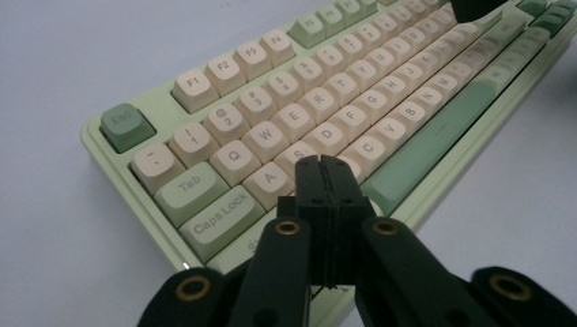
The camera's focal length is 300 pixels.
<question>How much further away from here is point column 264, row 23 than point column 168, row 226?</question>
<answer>128 mm</answer>
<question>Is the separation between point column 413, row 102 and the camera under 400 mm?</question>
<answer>Yes</answer>
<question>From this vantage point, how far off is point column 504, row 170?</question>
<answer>180 mm</answer>
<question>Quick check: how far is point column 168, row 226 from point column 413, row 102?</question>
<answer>143 mm</answer>
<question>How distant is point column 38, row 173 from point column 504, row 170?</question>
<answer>269 mm</answer>
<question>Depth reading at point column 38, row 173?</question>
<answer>159 mm</answer>
